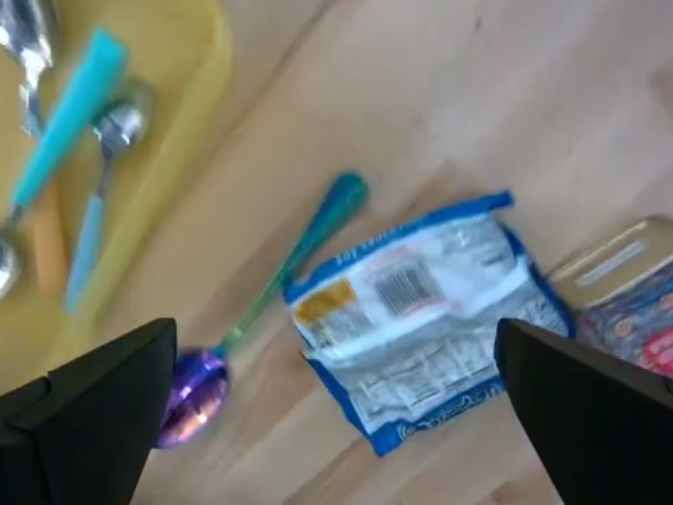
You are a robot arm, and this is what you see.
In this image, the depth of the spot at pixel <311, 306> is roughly 25 centimetres.
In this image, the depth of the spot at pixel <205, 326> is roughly 28 centimetres.
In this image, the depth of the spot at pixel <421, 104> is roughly 25 centimetres.
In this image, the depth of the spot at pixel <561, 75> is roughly 24 centimetres.
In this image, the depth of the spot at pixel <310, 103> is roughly 25 centimetres.
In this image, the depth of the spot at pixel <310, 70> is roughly 24 centimetres.
